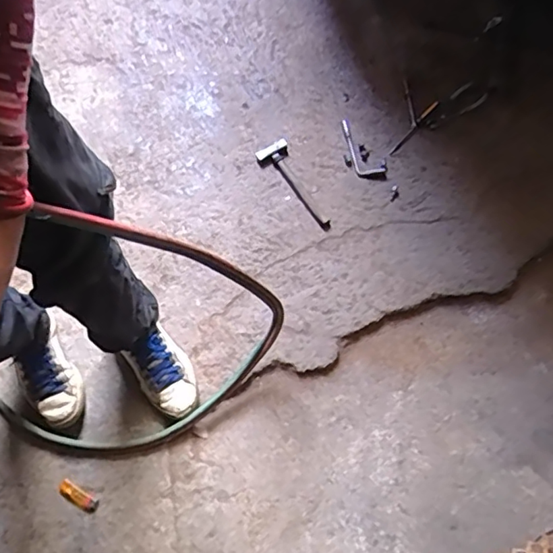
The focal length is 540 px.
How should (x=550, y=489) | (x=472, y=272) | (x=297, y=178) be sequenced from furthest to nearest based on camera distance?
(x=297, y=178), (x=472, y=272), (x=550, y=489)

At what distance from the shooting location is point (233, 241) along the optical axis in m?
1.295

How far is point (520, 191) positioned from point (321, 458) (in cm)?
80.0

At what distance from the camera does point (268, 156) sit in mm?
1406

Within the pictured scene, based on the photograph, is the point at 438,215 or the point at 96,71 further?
the point at 96,71

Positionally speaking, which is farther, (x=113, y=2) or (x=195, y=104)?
(x=113, y=2)

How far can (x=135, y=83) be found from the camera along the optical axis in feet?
5.017

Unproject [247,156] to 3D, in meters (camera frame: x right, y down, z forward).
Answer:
(-0.076, -0.318, 1.423)

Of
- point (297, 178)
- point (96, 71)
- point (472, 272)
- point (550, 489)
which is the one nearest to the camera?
point (550, 489)

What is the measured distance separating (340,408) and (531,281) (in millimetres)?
539

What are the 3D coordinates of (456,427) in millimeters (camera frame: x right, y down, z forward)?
(375, 313, 1120)

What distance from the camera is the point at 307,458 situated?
1.097 m

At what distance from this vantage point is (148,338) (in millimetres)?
1043

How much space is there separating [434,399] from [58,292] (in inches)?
31.08

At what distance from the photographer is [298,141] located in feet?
4.678

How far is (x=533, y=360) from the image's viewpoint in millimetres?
1187

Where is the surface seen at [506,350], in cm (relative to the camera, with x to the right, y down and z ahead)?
(51.3, 16.5, 120.4)

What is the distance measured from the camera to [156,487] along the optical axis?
3.484 feet

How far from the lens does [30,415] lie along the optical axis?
110.4 centimetres

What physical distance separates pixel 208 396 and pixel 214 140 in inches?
27.08

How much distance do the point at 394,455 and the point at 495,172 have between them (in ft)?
2.474

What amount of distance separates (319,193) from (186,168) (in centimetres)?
35.2

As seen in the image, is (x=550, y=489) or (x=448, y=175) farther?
(x=448, y=175)
